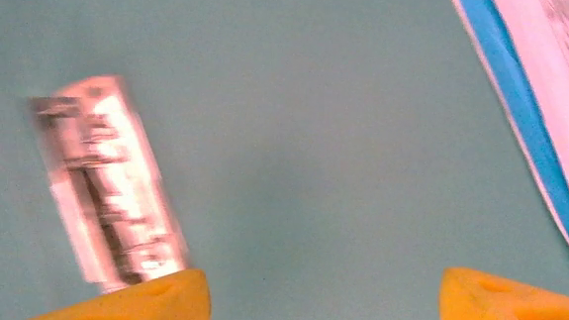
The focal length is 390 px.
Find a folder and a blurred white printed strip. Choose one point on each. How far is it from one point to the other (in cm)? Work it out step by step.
Folder: pixel (556, 45), depth ≈ 20.5 cm
Blurred white printed strip: pixel (110, 193), depth ≈ 16.4 cm
Difference across the image ≈ 22.7 cm
Depth difference = 20.5 - 16.4 = 4.1 cm
Total distance = sqrt(difference across the image^2 + depth difference^2) = sqrt(22.7^2 + 4.1^2) = 23.1 cm
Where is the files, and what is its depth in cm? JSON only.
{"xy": [554, 25], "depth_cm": 20.6}
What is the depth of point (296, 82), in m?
0.180
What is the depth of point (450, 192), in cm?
18.8
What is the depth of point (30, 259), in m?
0.158
